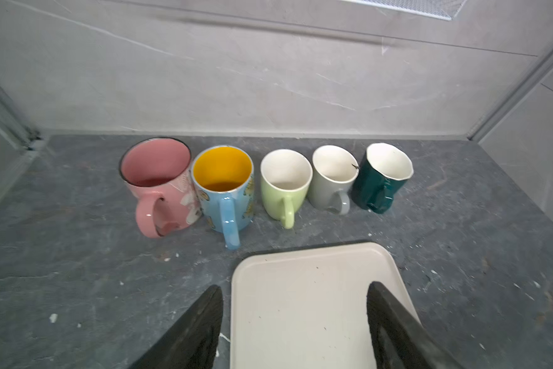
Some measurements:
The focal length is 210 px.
Which way should the wrist shift in the image, right or left, to go from hovering above the dark green mug at column 387, row 166 to hovering above the handle at column 226, row 204? Answer: left
If the photo were cut vertically halfway between the handle at column 226, row 204 and the dark green mug at column 387, row 166, would the handle at column 226, row 204 be on the left or right piece? Answer: left
Using a depth slice that isolates whichever of the dark green mug at column 387, row 166 and the handle at column 226, row 204 is nearer, would the slice contain the handle at column 226, row 204? Answer: yes
If a torch held at the camera lights two identical objects, which ends up lit more strongly, the handle at column 226, row 204 or the dark green mug at column 387, row 166? Answer: the handle
